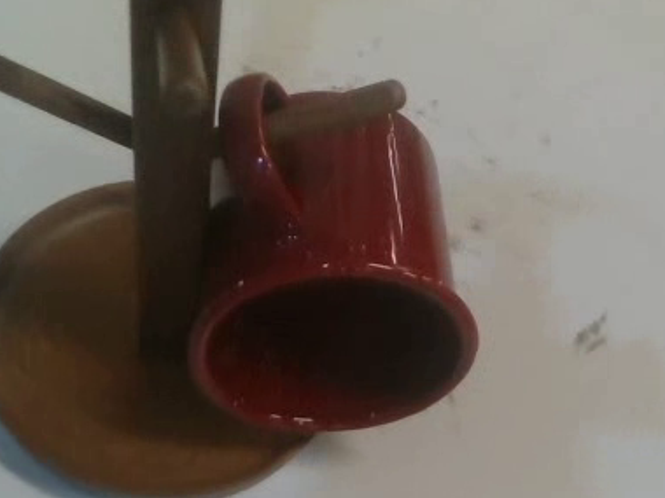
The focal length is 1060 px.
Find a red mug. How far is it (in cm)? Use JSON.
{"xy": [331, 325], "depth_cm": 41.3}
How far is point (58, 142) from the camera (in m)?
0.476
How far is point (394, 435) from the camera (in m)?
0.451
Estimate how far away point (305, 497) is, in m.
0.428
